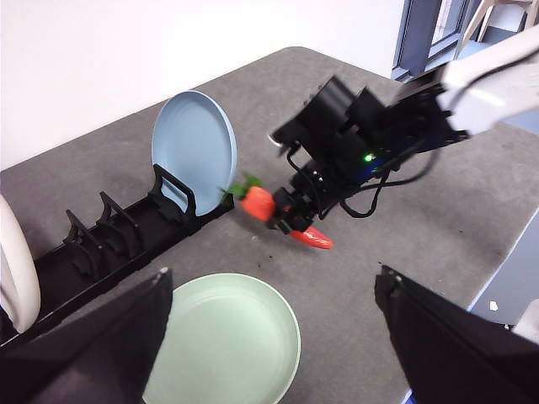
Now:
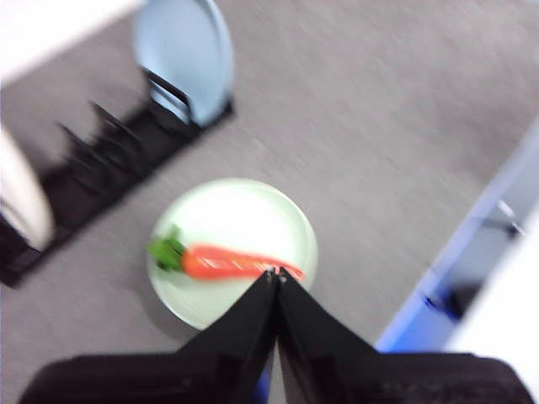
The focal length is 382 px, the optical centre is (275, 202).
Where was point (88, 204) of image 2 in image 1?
[80, 289]
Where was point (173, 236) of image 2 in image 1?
hidden
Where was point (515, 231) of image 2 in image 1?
hidden
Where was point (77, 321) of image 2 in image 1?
out of view
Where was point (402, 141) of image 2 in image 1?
[392, 245]
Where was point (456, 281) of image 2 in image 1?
hidden
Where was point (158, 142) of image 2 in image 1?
[158, 230]
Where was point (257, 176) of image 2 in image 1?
[250, 269]
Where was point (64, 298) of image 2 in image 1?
hidden
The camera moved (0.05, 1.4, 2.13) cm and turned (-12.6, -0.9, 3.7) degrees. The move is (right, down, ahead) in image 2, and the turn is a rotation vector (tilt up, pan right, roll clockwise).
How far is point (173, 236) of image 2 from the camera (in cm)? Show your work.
Same point in image 1: hidden, so can't triangulate
Depth by eye: about 46.5 cm
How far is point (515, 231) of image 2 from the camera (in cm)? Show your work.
Same point in image 1: hidden, so can't triangulate
Depth by eye: about 48.6 cm
